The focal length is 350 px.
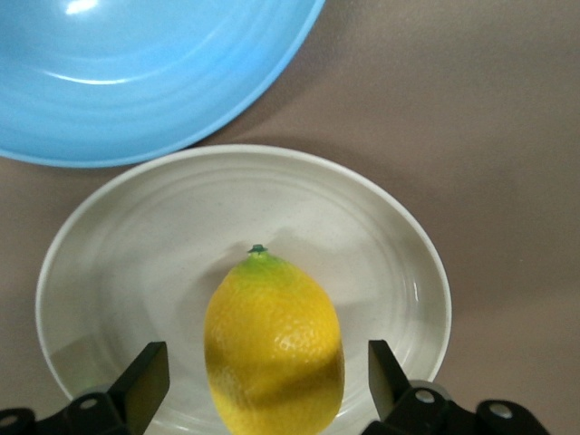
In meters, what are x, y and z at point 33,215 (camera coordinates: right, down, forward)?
(-0.123, -0.002, 0.164)

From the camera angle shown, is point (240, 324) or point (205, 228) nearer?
point (240, 324)

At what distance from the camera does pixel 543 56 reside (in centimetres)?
14.6

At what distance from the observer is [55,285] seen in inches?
6.15

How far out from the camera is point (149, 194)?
148mm

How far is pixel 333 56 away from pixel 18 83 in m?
0.12

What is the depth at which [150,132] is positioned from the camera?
135 mm

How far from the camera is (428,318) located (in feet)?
0.56

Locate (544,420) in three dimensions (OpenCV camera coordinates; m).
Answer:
(0.166, 0.133, 0.230)

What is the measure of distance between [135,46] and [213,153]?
0.169 ft

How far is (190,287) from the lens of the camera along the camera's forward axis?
0.571ft

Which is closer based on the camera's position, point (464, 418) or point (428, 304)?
point (464, 418)

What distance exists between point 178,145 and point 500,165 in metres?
0.14

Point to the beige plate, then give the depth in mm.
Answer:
[118,245], 160 mm

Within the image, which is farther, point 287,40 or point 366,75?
point 366,75

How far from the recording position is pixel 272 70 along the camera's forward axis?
0.12 meters

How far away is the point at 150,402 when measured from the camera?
13.1cm

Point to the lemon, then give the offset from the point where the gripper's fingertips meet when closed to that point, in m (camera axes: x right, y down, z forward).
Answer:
[273, 350], offset (0.004, -0.012, -0.037)
